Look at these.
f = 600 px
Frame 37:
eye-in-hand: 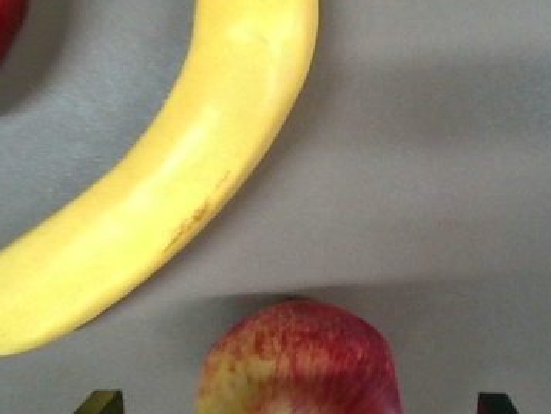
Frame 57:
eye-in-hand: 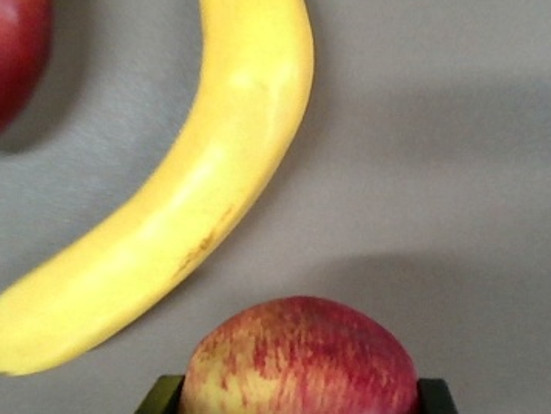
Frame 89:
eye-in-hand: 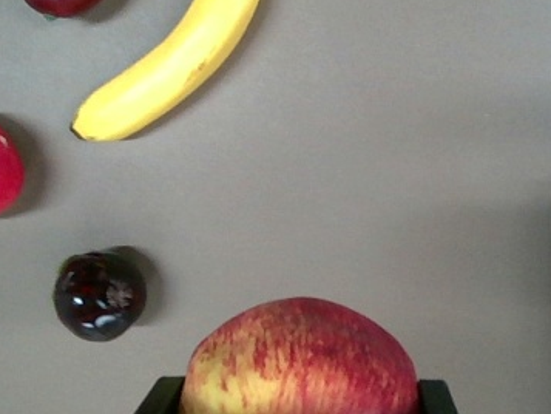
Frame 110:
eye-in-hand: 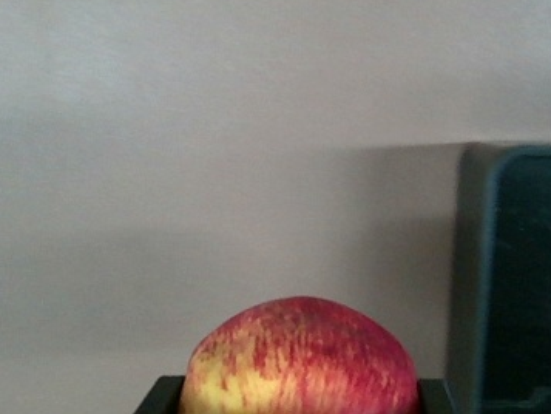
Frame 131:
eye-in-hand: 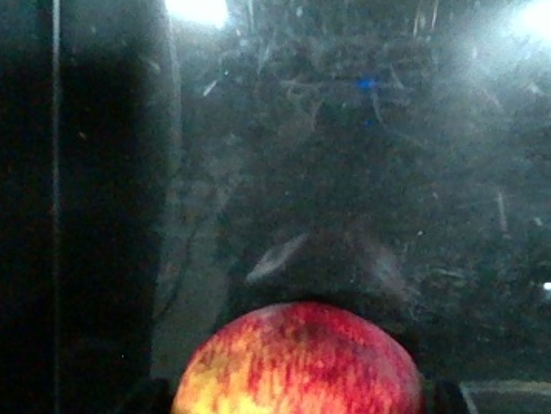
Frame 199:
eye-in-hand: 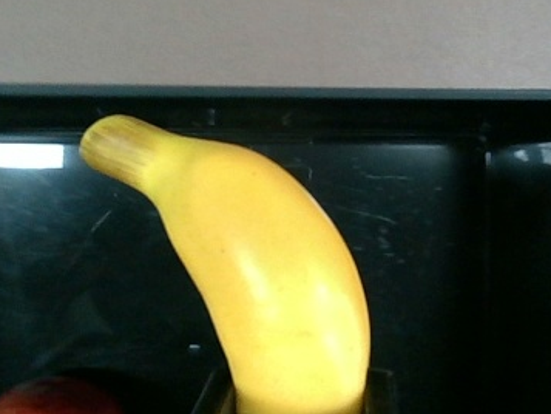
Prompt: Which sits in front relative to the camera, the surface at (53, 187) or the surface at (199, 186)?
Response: surface at (199, 186)

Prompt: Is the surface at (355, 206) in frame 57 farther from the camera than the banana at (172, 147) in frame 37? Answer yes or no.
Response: yes

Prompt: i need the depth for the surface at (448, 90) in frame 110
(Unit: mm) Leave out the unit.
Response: 316

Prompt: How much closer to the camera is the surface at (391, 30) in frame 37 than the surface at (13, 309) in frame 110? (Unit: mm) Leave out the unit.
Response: 167

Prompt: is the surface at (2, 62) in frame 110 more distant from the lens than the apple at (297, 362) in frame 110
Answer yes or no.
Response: yes

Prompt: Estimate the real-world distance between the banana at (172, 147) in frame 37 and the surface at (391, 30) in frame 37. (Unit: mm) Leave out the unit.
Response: 87

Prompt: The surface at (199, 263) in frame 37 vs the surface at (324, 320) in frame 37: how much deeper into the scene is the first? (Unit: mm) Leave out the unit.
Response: 40

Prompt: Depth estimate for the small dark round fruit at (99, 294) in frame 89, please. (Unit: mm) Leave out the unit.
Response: 412

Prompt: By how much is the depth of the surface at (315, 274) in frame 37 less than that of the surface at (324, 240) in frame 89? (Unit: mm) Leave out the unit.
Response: 210

